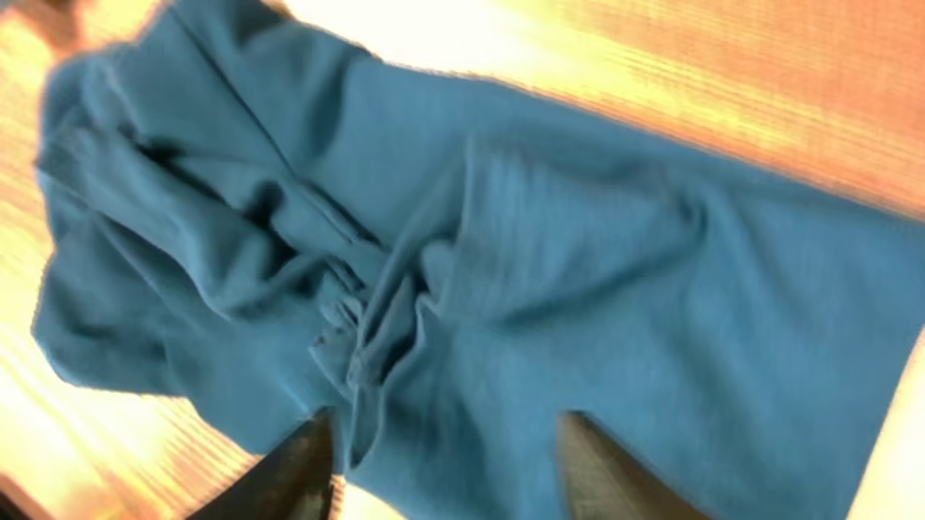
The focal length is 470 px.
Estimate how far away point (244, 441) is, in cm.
27.3
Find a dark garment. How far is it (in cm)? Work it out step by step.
Position in the image: (370, 239)
Edge pixels: (39, 160), (873, 439)
Size in pixels = √((873 - 39)² + (439 - 160)²) = 879 px
True size ≈ 43.8 cm
Distance = focal length · true size / size in pixels = 470 · 43.8 / 879 = 23.4 cm
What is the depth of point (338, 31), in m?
0.26
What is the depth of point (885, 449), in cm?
19.1
